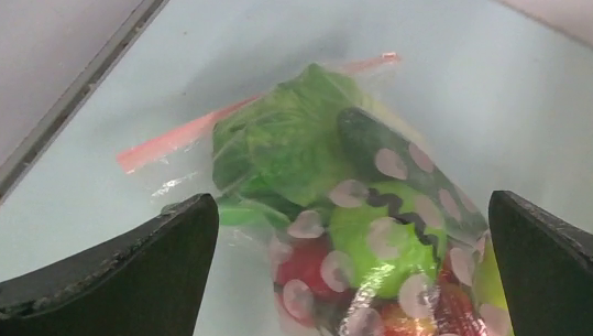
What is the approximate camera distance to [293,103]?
1.296 ft

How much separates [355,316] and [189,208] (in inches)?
7.53

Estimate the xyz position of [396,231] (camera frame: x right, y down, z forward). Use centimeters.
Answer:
(6.3, 4.0, 29.1)

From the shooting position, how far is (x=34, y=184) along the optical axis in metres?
0.437

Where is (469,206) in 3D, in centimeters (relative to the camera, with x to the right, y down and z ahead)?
(13.1, 2.9, 34.5)

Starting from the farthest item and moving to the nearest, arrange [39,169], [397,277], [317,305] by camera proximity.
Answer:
[39,169] → [317,305] → [397,277]

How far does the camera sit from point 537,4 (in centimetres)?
53.3

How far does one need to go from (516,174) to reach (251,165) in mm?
280

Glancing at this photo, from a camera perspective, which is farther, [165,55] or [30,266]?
[165,55]

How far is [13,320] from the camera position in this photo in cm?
6.8

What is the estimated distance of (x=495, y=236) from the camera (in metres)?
0.138

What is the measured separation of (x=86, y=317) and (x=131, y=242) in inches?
1.02

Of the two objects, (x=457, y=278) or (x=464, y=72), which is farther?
(x=464, y=72)

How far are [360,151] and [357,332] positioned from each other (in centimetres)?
12.3

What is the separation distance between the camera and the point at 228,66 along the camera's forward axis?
488mm

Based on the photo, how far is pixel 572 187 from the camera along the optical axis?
1.530 ft

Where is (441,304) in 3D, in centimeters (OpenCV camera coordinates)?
(9.0, 8.4, 28.6)

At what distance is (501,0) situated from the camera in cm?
55.1

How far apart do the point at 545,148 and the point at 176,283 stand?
0.467 metres

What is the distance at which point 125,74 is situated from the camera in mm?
478

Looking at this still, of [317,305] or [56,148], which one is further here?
[56,148]

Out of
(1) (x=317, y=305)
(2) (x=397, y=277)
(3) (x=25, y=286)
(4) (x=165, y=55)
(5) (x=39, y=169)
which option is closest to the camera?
(3) (x=25, y=286)

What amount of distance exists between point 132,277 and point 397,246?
0.703 ft
